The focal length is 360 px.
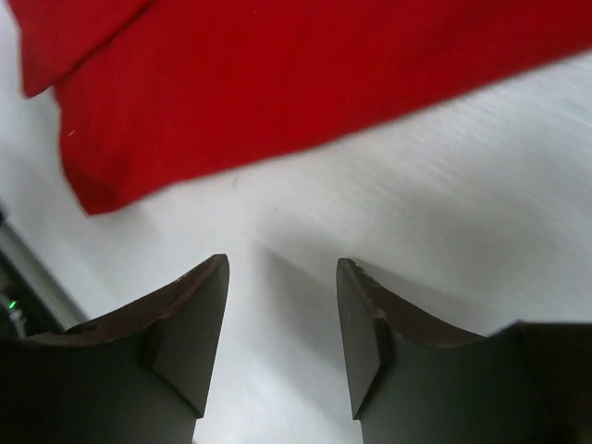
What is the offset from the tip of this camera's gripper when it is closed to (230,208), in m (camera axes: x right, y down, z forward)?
(-0.026, -0.026, 0.028)

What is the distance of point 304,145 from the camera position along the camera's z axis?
0.144m

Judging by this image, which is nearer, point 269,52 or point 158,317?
point 158,317

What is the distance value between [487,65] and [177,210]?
160 mm

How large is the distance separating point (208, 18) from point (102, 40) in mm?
79

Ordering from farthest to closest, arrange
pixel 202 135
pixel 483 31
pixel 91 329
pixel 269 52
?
pixel 202 135 > pixel 269 52 > pixel 483 31 > pixel 91 329

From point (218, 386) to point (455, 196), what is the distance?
179mm

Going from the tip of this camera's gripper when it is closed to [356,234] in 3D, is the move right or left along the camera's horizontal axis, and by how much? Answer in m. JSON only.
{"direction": "right", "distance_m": 0.030}

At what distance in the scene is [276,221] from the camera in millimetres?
164

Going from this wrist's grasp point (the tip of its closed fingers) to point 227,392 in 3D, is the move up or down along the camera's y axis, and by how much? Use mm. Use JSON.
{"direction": "down", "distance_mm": 84}

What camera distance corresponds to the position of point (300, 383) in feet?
0.594

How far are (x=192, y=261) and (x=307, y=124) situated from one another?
10.7 cm

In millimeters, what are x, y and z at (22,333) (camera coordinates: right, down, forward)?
(-283, 110, 371)

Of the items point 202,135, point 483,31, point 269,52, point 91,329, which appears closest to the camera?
point 91,329

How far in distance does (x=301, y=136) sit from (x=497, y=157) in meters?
0.070

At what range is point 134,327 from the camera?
7.7cm

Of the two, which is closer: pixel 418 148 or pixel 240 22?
pixel 418 148

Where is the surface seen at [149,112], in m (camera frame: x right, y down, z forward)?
(-0.077, -0.061, 0.189)

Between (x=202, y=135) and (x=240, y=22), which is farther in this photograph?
(x=202, y=135)

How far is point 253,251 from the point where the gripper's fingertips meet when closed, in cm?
3.0

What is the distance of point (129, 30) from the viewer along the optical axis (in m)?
0.184

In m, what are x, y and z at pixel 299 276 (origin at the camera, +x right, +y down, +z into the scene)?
(0.001, 0.022, 0.164)

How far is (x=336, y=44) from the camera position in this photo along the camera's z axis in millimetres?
126

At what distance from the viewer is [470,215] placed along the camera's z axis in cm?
11.8

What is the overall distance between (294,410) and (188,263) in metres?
0.099

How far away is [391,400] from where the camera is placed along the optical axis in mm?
74

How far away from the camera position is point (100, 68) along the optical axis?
20.5 cm
